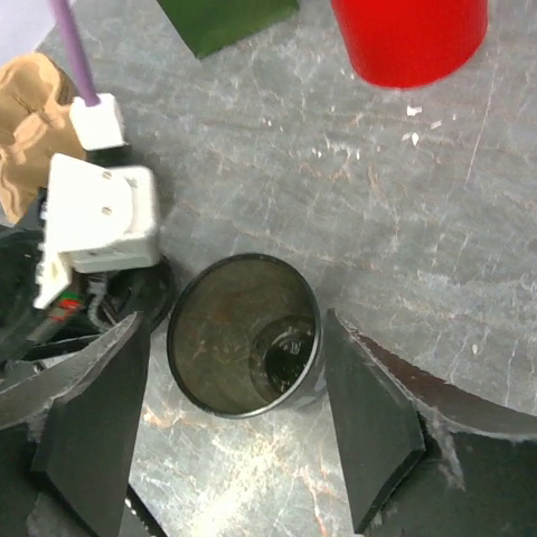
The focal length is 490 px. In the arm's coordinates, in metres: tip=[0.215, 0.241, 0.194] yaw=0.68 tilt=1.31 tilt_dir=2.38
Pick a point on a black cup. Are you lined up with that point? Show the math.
Black cup: pixel (244, 330)
Spot straight below the gripper: (361, 401)
Error right in the picture: about -0.064 m
Error up in the picture: about 0.044 m
Picture right, in the arm's axes = (cos(yaw), sin(yaw)) = (cos(0.68), sin(0.68)) = (0.778, 0.629)
Picture up, in the arm's axes = (-sin(yaw), cos(yaw)) = (-0.629, 0.778)
Move = error right * picture right + error up * picture up = -0.064 * (0.778, 0.629) + 0.044 * (-0.629, 0.778) = (-0.077, -0.006) m
Target = tip + move = (0.215, 0.241) + (-0.077, -0.006) = (0.138, 0.235) m
Length of the move = sqrt((-0.077)^2 + (-0.006)^2) = 0.077 m
Lined up (within 0.02 m)? 0.077 >= 0.02, so no
